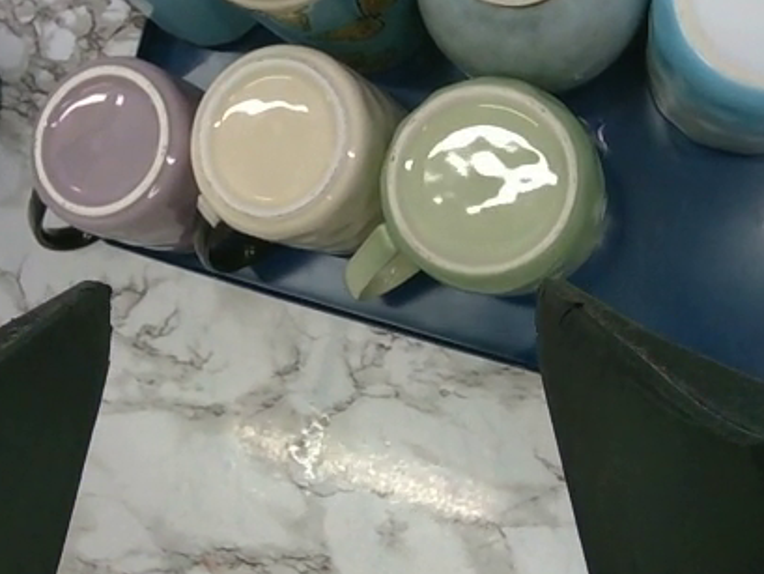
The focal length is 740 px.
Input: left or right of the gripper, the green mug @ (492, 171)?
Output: right
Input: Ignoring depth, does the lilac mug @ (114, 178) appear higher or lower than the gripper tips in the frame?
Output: higher
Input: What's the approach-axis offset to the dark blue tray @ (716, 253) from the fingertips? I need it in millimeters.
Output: about 108 mm
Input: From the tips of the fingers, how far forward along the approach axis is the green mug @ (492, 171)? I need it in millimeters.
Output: about 102 mm
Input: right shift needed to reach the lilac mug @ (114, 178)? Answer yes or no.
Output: no
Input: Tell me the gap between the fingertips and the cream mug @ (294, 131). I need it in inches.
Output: about 6 in
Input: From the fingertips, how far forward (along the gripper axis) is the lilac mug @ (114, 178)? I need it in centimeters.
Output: about 14 cm
